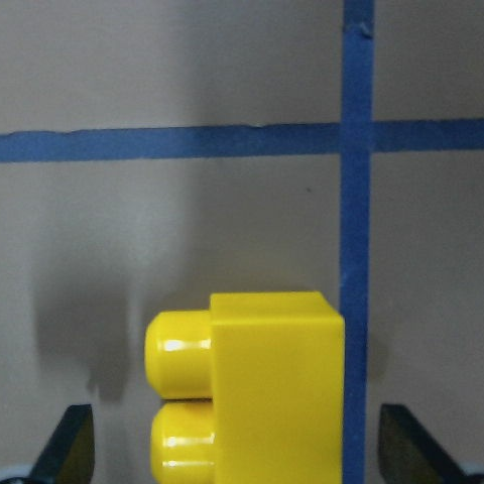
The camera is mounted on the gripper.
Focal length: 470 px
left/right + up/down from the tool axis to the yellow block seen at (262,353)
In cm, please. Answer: Roughly 0.5 centimeters to the right and 2.9 centimeters up.
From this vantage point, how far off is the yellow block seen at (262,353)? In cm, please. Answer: Around 13.5 centimeters.
